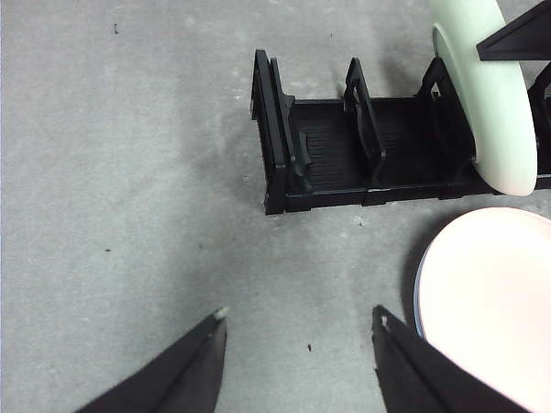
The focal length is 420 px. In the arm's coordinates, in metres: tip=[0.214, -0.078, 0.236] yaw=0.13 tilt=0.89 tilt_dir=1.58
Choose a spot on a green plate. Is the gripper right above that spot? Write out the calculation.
Green plate: pixel (495, 119)
Spot straight below the gripper: (259, 405)
Error right in the picture ≈ 0.143 m
Error up in the picture ≈ 0.162 m
Picture right, in the arm's axes = (cos(yaw), sin(yaw)) = (cos(0.13), sin(0.13)) = (0.992, 0.130)
Picture up, in the arm's axes = (-sin(yaw), cos(yaw)) = (-0.130, 0.992)
Move = error right * picture right + error up * picture up = 0.143 * (0.992, 0.130) + 0.162 * (-0.130, 0.992) = (0.121, 0.179) m
Goal = tip + move = (0.214, -0.078) + (0.121, 0.179) = (0.335, 0.101) m
Length of the move = sqrt(0.121^2 + 0.179^2) = 0.216 m
Lined up (within 0.02 m)? 0.216 >= 0.02, so no
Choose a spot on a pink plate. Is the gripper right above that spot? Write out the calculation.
Pink plate: pixel (504, 293)
Spot straight below the gripper: (259, 405)
Error right in the picture ≈ 0.214 m
Error up in the picture ≈ 0.093 m
Picture right, in the arm's axes = (cos(yaw), sin(yaw)) = (cos(0.13), sin(0.13)) = (0.992, 0.130)
Picture up, in the arm's axes = (-sin(yaw), cos(yaw)) = (-0.130, 0.992)
Move = error right * picture right + error up * picture up = 0.214 * (0.992, 0.130) + 0.093 * (-0.130, 0.992) = (0.200, 0.120) m
Goal = tip + move = (0.214, -0.078) + (0.200, 0.120) = (0.414, 0.042) m
Length of the move = sqrt(0.200^2 + 0.120^2) = 0.233 m
Lined up (within 0.02 m)? 0.233 >= 0.02, so no
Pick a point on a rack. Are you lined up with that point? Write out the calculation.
Rack: pixel (330, 138)
Spot straight below the gripper: (259, 405)
Error right in the picture ≈ 0.059 m
Error up in the picture ≈ 0.241 m
Picture right, in the arm's axes = (cos(yaw), sin(yaw)) = (cos(0.13), sin(0.13)) = (0.992, 0.130)
Picture up, in the arm's axes = (-sin(yaw), cos(yaw)) = (-0.130, 0.992)
Move = error right * picture right + error up * picture up = 0.059 * (0.992, 0.130) + 0.241 * (-0.130, 0.992) = (0.027, 0.247) m
Goal = tip + move = (0.214, -0.078) + (0.027, 0.247) = (0.241, 0.169) m
Length of the move = sqrt(0.027^2 + 0.247^2) = 0.248 m
Lined up (within 0.02 m)? 0.248 >= 0.02, so no
